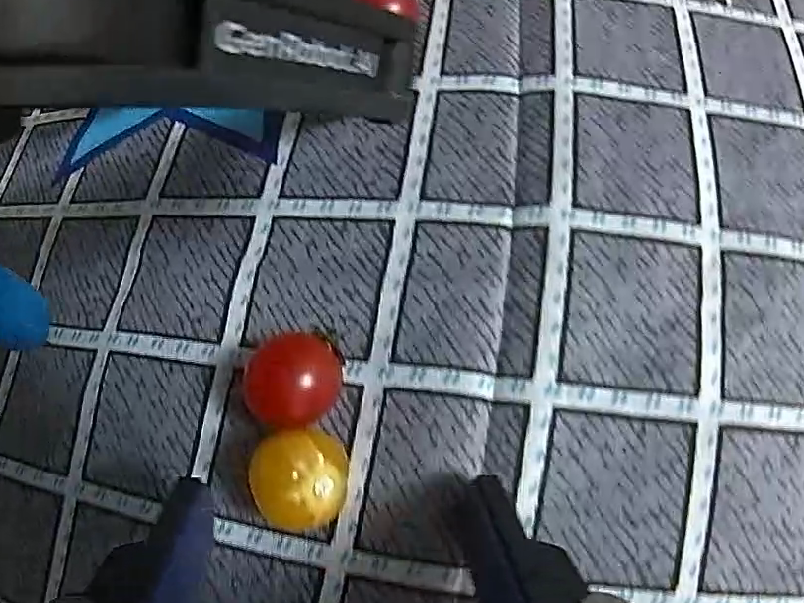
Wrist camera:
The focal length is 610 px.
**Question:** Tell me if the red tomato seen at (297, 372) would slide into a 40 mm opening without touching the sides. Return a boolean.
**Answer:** true

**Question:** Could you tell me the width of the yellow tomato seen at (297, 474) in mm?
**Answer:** 21

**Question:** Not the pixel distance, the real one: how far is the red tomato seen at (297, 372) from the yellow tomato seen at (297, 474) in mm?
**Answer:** 22

